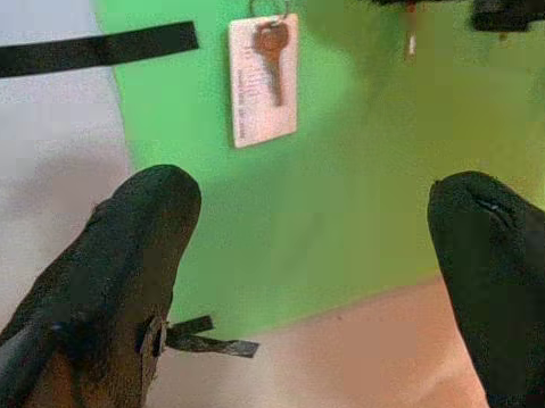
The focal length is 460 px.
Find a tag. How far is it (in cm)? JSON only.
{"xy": [262, 121], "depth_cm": 32.0}
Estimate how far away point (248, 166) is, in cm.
33.5
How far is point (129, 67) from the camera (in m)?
0.280
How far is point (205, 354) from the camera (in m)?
0.408
